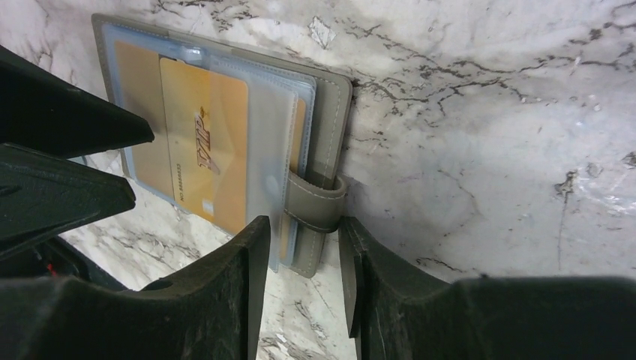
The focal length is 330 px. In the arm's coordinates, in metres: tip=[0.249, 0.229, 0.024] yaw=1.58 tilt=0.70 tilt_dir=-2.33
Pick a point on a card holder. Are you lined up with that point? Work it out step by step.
Card holder: pixel (288, 191)
Spot straight below the gripper: (305, 222)
Gap right in the picture ≈ -0.006 m
Gap up in the picture ≈ 0.016 m
Picture right, in the arm's axes = (cos(yaw), sin(yaw)) = (cos(1.58), sin(1.58)) = (-0.009, 1.000)
Picture up, in the arm's axes = (-sin(yaw), cos(yaw)) = (-1.000, -0.009)
Move = gap right × picture right + gap up × picture up = -0.006 × (-0.009, 1.000) + 0.016 × (-1.000, -0.009) = (-0.016, -0.006) m
New position = tip + move = (0.249, 0.229) + (-0.016, -0.006) = (0.233, 0.223) m
Distance to move = √((-0.016)² + (-0.006)²) = 0.017 m
Lined up (within 0.02 m)? 0.017 < 0.02, so yes
